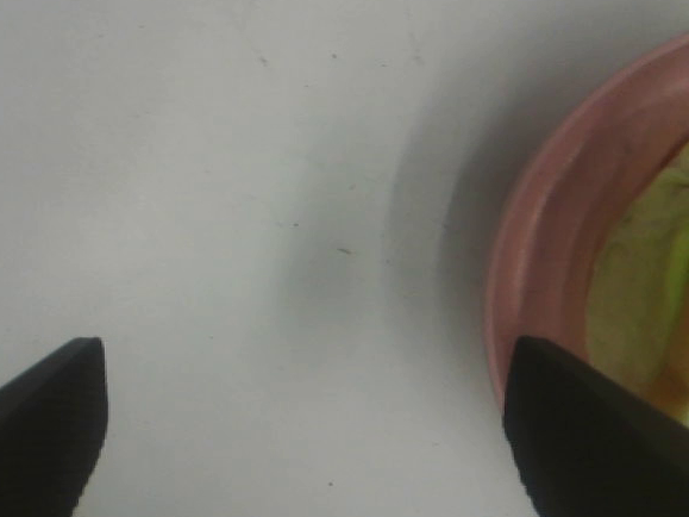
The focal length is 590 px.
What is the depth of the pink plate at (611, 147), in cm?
21.5
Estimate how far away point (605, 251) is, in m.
0.230
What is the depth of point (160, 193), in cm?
23.9
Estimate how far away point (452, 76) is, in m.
0.234
